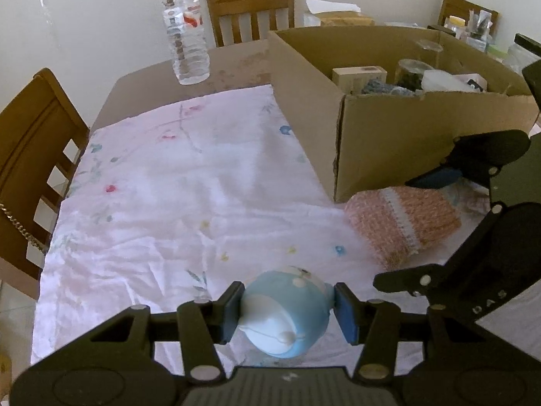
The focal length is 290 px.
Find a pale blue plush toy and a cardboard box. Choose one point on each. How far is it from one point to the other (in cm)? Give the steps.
Pale blue plush toy: at (287, 304), depth ≈ 12.0 cm
Cardboard box: at (374, 141), depth ≈ 20.7 cm
Offset across the image ≈ 11.7 cm
Depth offset = 20.7 - 12.0 = 8.7 cm
Total distance = sqrt(offset across the image^2 + depth offset^2) = sqrt(11.7^2 + 8.7^2) = 14.6 cm
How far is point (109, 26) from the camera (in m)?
0.855
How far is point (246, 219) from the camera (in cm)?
24.6
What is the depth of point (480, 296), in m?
0.137
